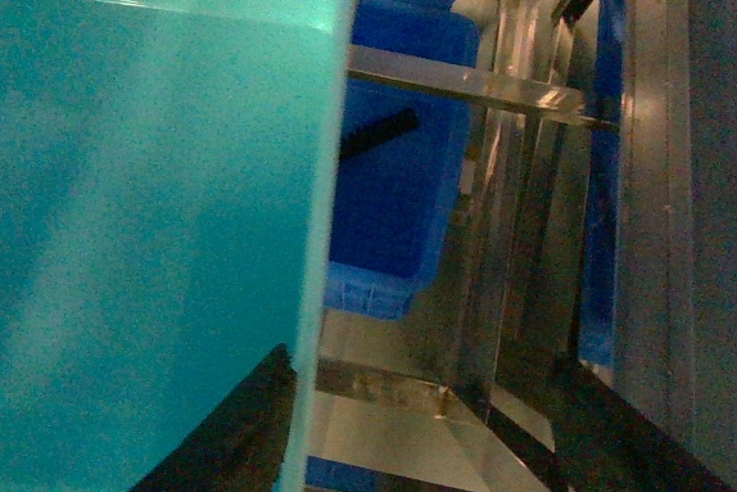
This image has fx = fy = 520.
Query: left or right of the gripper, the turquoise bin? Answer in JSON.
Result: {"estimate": "left"}
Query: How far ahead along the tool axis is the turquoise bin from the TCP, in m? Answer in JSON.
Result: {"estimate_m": 0.117}
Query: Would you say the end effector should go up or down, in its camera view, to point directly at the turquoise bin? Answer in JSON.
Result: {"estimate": "up"}
